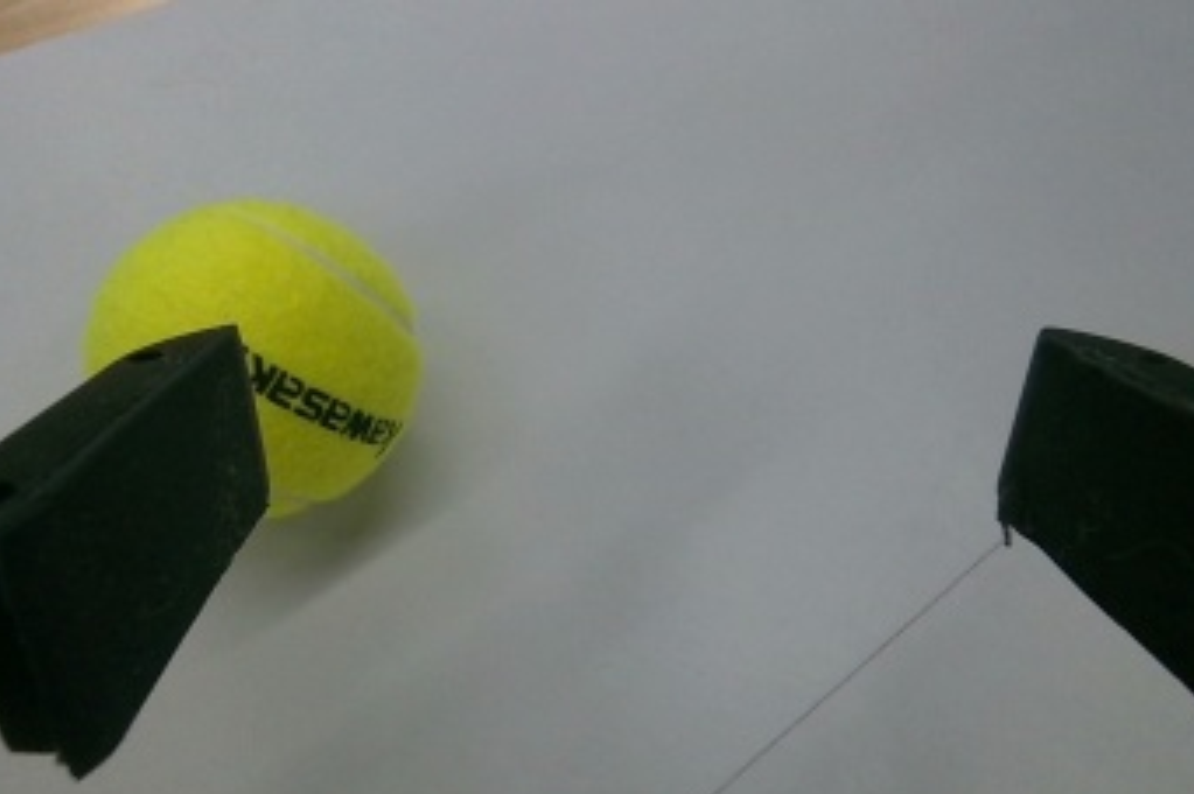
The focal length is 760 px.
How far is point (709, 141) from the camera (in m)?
0.250
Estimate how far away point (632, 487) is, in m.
0.191
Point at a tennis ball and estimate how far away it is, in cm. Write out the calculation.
Pixel: (253, 267)
Opposite edges: (143, 239), (395, 440)
Size in the image = sqrt((395 - 143)**2 + (440 - 239)**2) = 322 px
Physical size ~ 6.0 cm
Distance from the camera = focal length * physical size / size in the image = 760 * 6.0 / 322 = 14.2 cm
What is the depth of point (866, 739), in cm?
16.9
